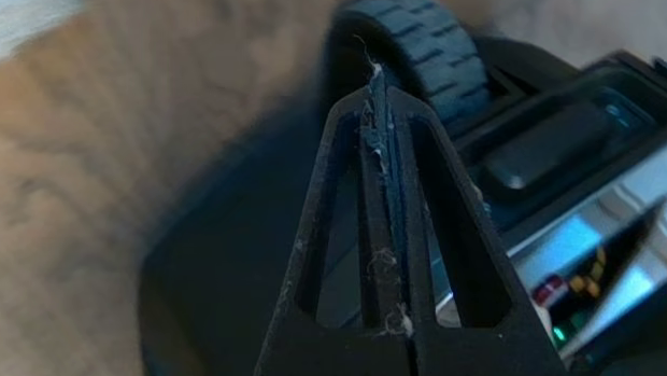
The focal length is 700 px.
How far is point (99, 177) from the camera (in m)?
0.533
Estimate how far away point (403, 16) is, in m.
0.497
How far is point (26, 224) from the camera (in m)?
0.519
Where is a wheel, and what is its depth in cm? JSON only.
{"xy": [393, 29], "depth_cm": 48.7}
